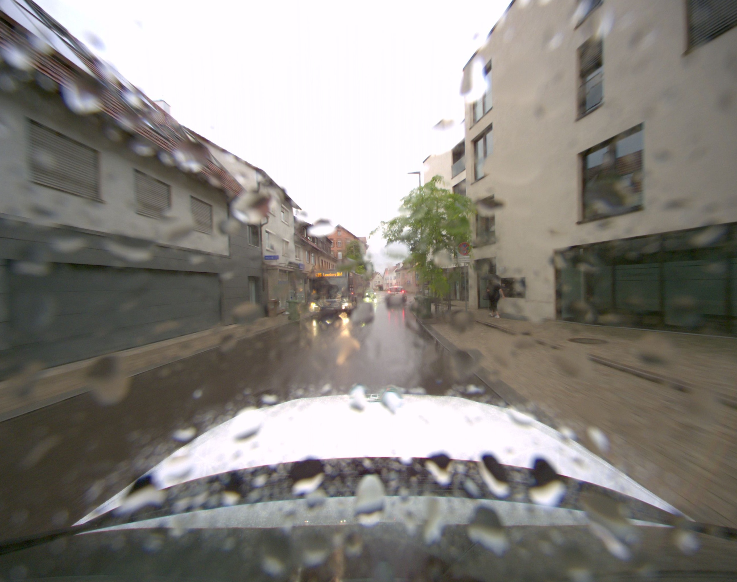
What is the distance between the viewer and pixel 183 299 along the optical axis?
32.4ft

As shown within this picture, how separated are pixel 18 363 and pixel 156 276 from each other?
12.6 feet

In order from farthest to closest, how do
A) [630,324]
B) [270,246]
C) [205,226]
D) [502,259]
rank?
1. [270,246]
2. [502,259]
3. [205,226]
4. [630,324]

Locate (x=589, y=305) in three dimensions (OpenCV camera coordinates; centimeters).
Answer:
(737, 52, 939)

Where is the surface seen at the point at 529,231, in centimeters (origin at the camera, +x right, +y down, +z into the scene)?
(659, -244, 1171)

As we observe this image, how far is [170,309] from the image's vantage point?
928 centimetres

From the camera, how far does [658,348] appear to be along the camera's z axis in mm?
5466

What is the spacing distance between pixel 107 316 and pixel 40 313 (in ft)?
4.72

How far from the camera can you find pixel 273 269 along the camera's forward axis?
56.9 feet

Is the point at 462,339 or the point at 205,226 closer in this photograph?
the point at 462,339

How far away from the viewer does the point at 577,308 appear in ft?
36.0

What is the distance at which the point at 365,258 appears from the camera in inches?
2497

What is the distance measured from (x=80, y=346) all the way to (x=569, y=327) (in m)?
13.2

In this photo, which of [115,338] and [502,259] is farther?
[502,259]

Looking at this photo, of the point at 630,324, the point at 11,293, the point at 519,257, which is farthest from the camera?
the point at 519,257

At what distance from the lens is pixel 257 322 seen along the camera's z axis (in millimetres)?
13638

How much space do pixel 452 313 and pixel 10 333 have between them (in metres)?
14.5

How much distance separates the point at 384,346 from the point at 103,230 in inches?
304

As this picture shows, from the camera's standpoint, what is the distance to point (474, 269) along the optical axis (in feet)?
51.2

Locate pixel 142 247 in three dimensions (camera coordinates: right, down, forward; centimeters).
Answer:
(-676, -120, 806)

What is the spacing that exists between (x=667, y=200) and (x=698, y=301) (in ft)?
8.74

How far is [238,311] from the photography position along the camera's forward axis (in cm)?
1346

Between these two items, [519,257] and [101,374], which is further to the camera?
[519,257]
